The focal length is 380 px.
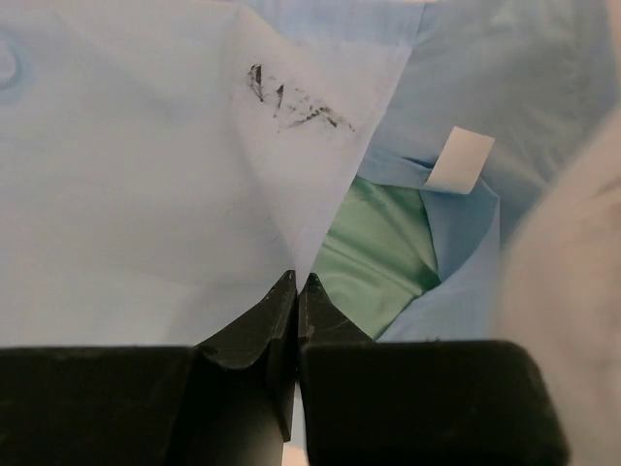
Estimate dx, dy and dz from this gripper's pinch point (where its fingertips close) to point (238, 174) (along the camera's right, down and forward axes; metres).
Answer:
(-0.053, -0.064, 0.147)

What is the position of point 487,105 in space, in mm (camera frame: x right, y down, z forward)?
(141, -104, 301)

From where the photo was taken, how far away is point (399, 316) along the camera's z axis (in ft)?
1.003

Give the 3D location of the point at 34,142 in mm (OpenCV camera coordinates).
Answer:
(-219, -73, 294)

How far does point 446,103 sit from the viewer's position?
0.980ft

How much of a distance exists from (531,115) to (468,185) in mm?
83

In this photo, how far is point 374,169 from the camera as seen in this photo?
0.294 m

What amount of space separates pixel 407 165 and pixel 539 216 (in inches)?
4.62

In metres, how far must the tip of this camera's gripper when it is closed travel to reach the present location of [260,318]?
0.056

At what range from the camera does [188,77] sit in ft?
0.960

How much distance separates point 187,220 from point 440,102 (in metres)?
0.221

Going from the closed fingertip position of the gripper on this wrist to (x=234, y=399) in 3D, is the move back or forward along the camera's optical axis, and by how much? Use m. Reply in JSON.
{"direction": "back", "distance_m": 0.102}

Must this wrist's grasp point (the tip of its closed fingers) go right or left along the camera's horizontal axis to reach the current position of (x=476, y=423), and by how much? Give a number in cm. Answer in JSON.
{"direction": "right", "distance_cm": 1.9}

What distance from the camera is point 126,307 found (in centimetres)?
30.1

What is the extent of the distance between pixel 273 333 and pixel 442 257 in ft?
0.796

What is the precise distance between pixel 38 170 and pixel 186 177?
11.7 cm

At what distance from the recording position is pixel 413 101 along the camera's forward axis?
29.6 cm

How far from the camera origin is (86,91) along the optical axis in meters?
0.292

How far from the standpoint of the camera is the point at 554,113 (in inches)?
11.93

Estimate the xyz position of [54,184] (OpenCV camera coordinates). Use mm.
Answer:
(-205, -40, 297)

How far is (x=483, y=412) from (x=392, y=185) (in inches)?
10.99

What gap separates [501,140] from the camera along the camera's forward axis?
0.998ft
